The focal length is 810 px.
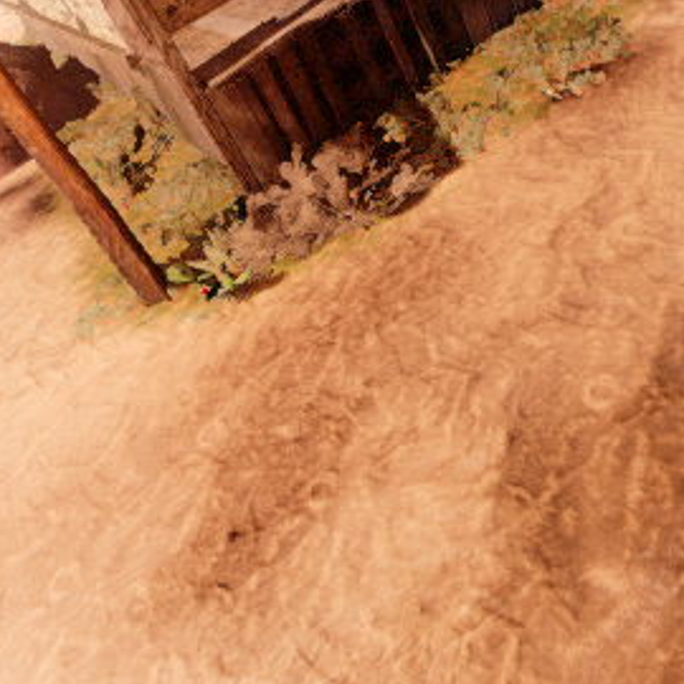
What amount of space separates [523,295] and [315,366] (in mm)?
1256

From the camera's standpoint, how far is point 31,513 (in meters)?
4.92

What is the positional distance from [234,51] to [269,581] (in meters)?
4.37

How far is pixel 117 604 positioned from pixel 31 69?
9016 mm

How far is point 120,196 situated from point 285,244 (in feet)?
10.2

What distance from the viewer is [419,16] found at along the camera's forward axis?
261 inches

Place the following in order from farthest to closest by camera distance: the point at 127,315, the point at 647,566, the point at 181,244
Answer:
the point at 181,244 → the point at 127,315 → the point at 647,566

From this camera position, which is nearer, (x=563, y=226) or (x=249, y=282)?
(x=563, y=226)

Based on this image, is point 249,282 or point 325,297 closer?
point 325,297

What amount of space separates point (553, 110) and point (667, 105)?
0.89 m

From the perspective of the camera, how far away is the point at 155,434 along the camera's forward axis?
16.2ft

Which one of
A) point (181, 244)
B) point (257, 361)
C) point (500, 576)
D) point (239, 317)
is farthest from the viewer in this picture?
point (181, 244)

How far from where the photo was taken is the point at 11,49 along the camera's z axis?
436 inches

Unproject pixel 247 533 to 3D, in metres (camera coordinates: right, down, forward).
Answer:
(-0.42, 0.89, 4.01)

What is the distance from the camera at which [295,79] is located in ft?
21.0

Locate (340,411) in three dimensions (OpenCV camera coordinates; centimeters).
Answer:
(2, 35, 433)

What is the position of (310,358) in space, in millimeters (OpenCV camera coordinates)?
(-153, 80, 4804)

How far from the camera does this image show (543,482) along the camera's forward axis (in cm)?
340

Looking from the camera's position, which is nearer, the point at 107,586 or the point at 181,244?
the point at 107,586

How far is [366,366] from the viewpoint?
452 centimetres

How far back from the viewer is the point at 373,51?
6.89m

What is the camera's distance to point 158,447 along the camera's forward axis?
4835 millimetres

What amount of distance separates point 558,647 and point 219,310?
3451mm
